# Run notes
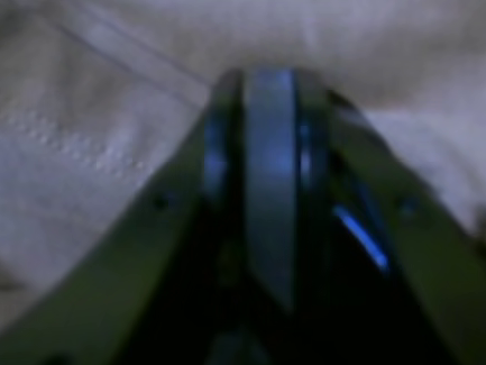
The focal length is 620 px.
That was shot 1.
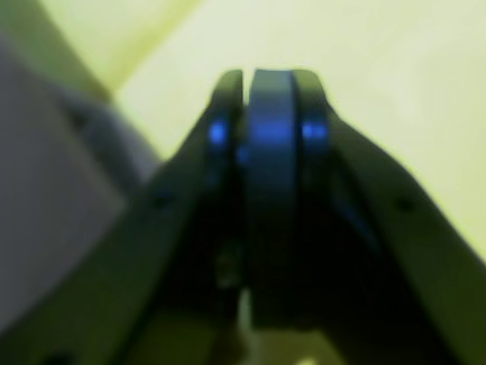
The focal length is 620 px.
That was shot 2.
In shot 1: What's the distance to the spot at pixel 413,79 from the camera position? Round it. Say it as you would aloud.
eleven centimetres

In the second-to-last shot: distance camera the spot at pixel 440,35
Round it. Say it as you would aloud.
eleven centimetres

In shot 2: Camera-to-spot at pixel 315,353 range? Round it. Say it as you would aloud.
thirteen centimetres

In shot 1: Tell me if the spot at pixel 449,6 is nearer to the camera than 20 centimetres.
yes

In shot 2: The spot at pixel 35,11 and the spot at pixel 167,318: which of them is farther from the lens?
the spot at pixel 35,11

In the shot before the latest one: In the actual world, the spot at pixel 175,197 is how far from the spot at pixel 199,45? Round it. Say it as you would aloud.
five centimetres

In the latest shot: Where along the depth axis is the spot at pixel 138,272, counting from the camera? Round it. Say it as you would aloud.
seven centimetres

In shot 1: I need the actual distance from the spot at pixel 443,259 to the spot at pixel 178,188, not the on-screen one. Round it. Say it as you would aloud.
four centimetres

